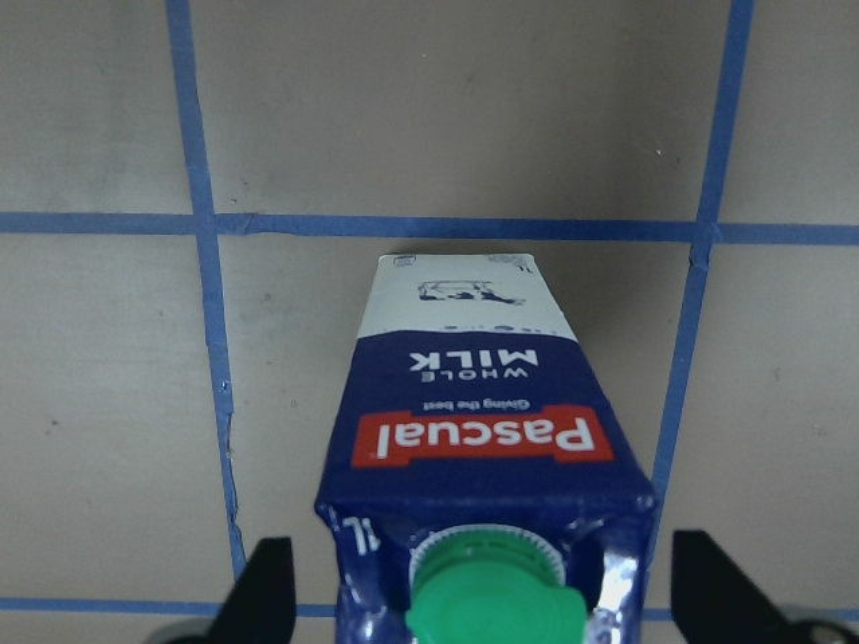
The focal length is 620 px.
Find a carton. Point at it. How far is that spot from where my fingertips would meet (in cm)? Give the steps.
Where the fingertips would meet: pixel (478, 546), depth ≈ 16.0 cm
Carton: pixel (487, 502), depth ≈ 12.7 cm
Forward = object depth - fingertip depth = 12.7 - 16.0 = -3.3 cm
Right of the fingertips ≈ 0.0 cm
Down from the fingertips ≈ -2.1 cm
Distance = sqrt(forward^2 + right^2 + down^2) = sqrt((-3.3)^2 + 0.0^2 + (-2.1)^2) = 3.9 cm
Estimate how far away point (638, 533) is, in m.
0.127
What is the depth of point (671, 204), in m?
0.291
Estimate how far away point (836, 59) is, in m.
0.268
